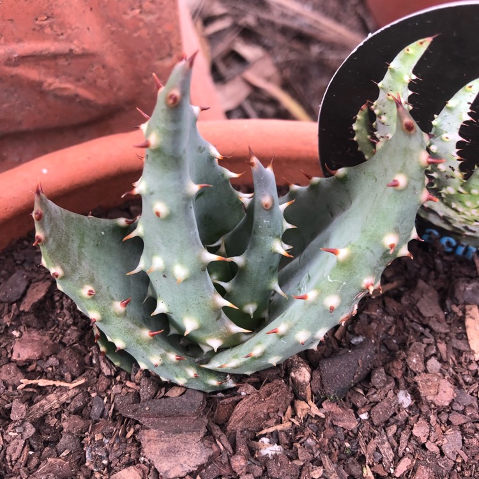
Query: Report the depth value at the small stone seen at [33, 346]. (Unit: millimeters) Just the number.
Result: 265
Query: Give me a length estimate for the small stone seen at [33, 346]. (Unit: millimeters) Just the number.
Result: 16
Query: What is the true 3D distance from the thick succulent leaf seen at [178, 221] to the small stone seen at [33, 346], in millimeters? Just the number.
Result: 93
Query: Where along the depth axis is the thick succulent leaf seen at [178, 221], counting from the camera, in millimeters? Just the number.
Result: 203
